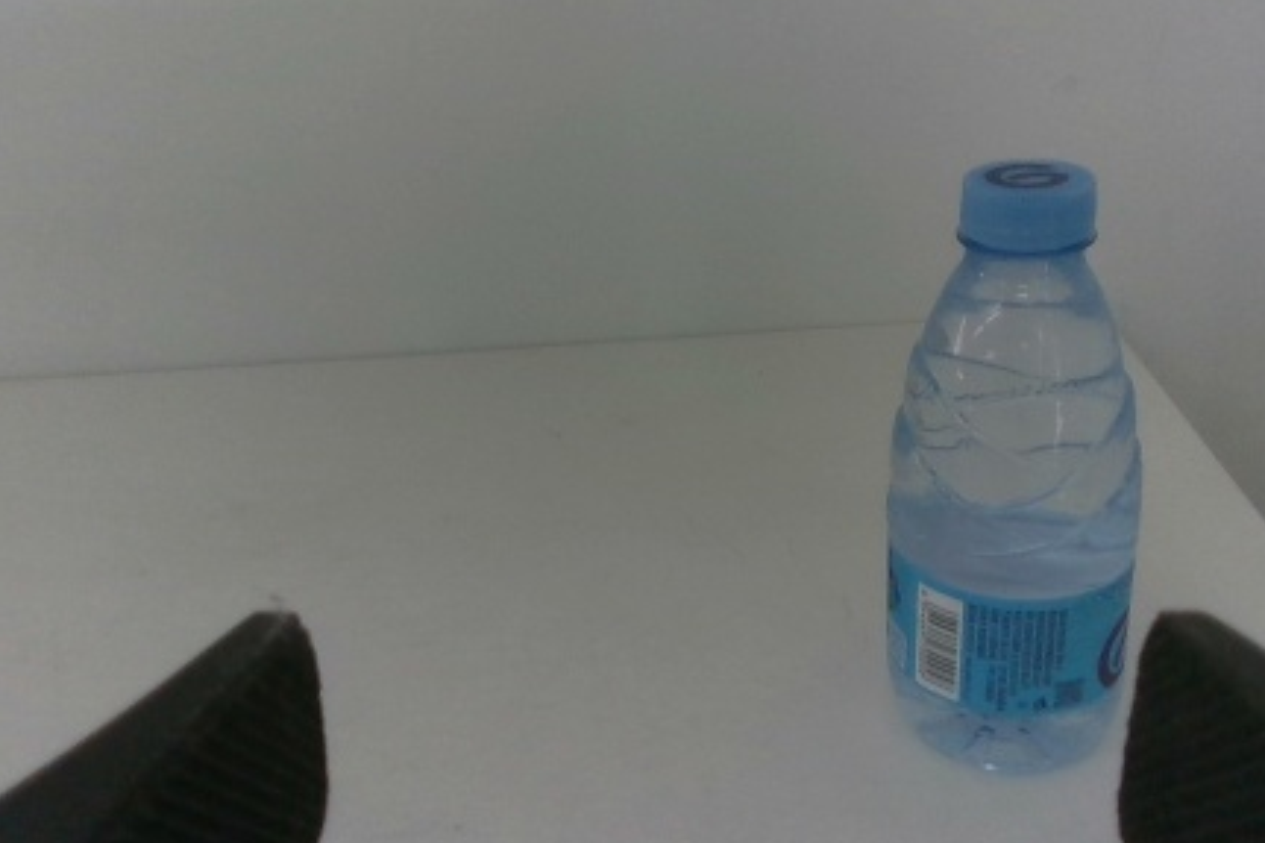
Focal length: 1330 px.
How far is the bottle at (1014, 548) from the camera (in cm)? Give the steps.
Real size ≈ 16.5 cm
Edge pixels: (1014, 163), (1014, 771)
Size in pixels = 771 - 163 = 608 px
Depth = focal length · real size / size in pixels = 1330 · 16.5 / 608 = 36.1 cm
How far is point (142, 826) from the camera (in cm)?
8.3
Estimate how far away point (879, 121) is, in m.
0.62
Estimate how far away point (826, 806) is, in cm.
35.9
